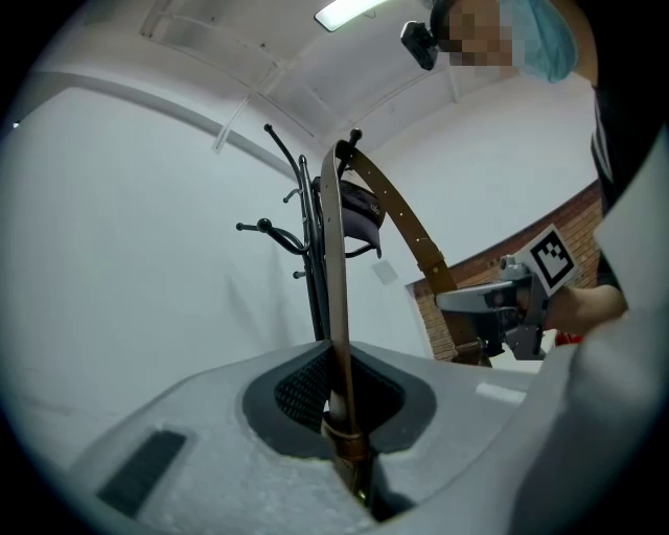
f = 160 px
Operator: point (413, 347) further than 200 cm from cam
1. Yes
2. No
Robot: 2
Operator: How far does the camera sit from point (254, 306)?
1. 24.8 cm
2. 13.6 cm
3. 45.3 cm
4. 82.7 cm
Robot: 3
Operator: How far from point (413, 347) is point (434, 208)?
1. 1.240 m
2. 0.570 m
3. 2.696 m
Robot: 1
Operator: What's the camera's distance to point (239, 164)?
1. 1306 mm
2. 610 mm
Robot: 2
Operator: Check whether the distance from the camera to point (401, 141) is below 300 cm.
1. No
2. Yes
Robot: 2
